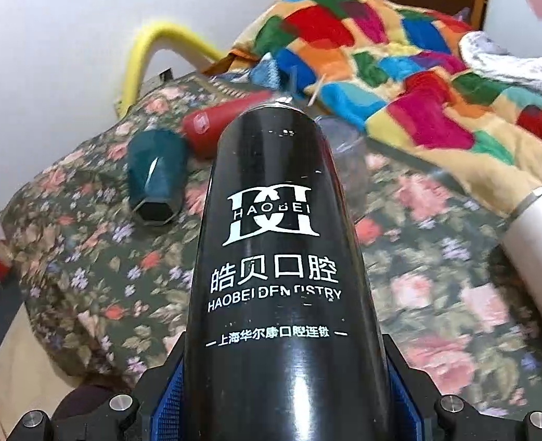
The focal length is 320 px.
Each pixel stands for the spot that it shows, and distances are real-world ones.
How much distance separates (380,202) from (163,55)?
1356 millimetres

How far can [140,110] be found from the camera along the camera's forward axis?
1.890ft

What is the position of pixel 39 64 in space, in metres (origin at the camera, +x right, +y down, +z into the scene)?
(-0.842, -0.602, 0.850)

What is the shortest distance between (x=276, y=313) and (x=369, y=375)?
1.13 inches

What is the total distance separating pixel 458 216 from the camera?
11.08 inches

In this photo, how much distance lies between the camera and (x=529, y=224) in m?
0.19

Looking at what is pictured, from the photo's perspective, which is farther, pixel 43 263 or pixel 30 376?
pixel 30 376

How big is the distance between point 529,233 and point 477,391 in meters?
0.13

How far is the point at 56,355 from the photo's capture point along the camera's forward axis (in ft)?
1.16

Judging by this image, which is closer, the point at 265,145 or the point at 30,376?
the point at 265,145

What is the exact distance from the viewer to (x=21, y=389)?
436 mm

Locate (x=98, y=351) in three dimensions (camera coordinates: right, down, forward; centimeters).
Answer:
(-21.6, 15.4, 33.2)

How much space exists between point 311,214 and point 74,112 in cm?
133.6

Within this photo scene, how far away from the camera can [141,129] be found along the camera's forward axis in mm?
526

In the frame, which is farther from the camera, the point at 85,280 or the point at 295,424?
the point at 85,280

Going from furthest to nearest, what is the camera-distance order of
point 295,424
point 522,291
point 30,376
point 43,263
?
point 30,376
point 43,263
point 522,291
point 295,424

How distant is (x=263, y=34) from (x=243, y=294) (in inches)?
32.52

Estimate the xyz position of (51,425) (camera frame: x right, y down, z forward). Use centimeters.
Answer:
(-6.1, 5.3, 5.9)

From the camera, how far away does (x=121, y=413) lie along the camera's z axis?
6.6 centimetres

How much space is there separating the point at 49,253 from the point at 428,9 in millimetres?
2857

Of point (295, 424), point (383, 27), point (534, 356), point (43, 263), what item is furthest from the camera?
point (383, 27)

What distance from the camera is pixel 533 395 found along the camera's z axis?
0.542ft

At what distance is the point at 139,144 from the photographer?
31.8cm
